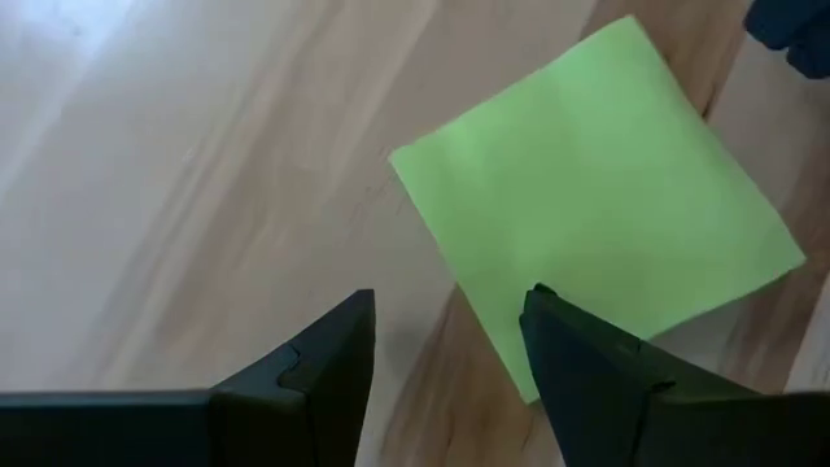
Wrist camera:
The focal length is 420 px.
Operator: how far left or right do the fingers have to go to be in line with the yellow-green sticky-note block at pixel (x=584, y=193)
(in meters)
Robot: Right by 0.033 m.
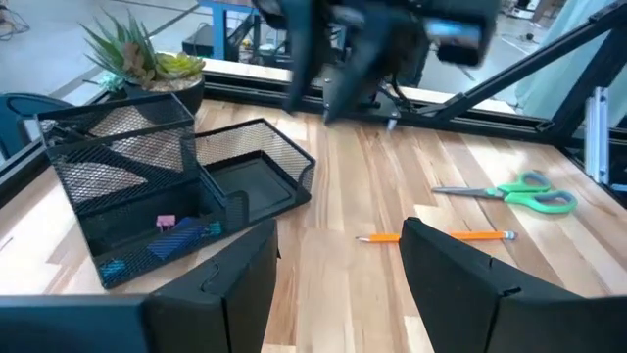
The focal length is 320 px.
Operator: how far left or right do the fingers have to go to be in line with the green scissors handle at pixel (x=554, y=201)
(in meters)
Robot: Right by 0.298 m.
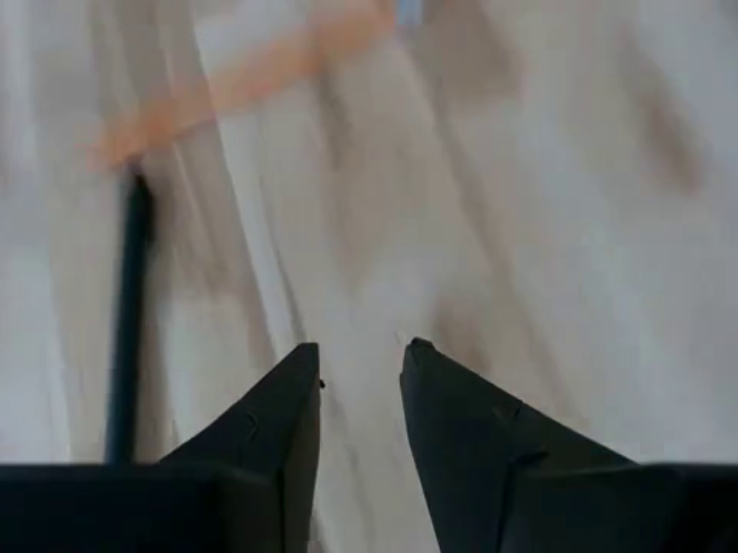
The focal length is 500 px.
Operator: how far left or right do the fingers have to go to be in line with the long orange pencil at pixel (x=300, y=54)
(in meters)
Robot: Left by 0.021 m.
